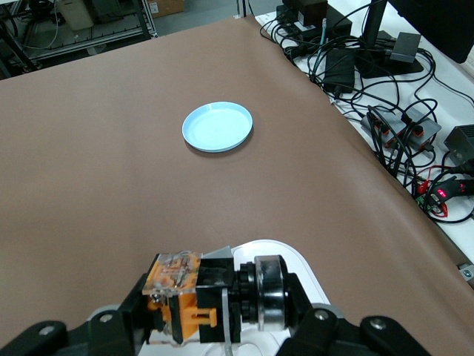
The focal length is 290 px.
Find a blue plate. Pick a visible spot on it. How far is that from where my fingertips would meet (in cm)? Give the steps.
Where the fingertips would meet: at (219, 283), depth ≈ 16.4 cm
Blue plate: at (218, 127), depth ≈ 77.9 cm
Forward = object depth - fingertip depth = 77.9 - 16.4 = 61.5 cm
Right of the fingertips ≈ -4.5 cm
Down from the fingertips ≈ -20.1 cm
Straight-line distance = √(forward² + right² + down²) = √(61.5² + (-4.5)² + (-20.1)²) = 64.9 cm
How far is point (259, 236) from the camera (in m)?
0.57
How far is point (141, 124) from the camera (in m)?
0.82
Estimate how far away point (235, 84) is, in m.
0.90
